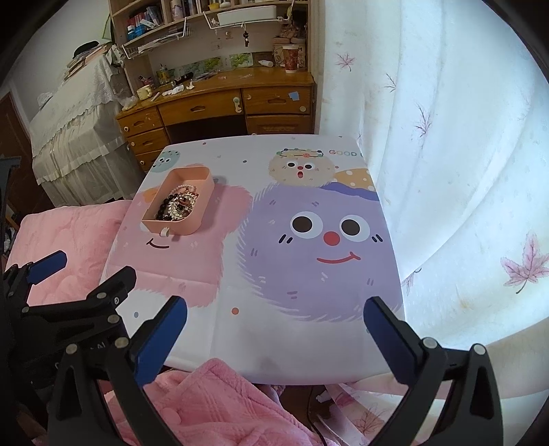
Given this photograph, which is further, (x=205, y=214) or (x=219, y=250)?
(x=205, y=214)

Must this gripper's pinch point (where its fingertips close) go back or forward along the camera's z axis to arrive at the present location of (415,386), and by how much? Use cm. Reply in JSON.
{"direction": "back", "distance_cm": 8.5}

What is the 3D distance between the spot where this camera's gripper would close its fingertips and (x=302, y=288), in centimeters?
23.6

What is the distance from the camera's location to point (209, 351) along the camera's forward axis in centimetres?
30.1

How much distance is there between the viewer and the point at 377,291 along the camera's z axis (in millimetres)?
339

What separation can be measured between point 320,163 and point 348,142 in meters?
0.156

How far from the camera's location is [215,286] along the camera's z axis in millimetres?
364

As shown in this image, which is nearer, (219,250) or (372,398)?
(372,398)

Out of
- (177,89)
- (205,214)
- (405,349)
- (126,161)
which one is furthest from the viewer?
(126,161)

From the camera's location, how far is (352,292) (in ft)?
1.126

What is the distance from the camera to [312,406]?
2.346 feet

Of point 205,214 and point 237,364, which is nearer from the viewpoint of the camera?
point 237,364

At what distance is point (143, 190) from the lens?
525 millimetres

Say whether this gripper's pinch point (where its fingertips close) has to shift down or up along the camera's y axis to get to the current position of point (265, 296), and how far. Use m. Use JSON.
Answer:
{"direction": "down", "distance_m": 0.067}

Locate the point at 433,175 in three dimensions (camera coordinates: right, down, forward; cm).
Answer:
(22.3, -8.7, 22.7)

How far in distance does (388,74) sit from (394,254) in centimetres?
40.3

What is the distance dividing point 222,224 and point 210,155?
277mm

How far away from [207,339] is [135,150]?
4.531ft

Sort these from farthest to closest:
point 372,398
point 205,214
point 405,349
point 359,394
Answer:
point 205,214 > point 359,394 > point 372,398 > point 405,349

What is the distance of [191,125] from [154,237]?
87.9 cm

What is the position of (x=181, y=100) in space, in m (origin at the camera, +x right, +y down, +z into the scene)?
(-0.492, -0.712, 0.849)

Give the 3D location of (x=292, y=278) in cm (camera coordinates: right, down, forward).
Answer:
(3.0, 7.4, 36.5)

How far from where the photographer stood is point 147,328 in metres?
0.073

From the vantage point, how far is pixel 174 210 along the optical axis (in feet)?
1.389

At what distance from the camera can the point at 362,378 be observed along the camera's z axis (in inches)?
10.26

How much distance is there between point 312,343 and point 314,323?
0.034m

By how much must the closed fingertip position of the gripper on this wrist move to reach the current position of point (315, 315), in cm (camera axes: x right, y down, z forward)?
(6.5, 9.5, 19.8)
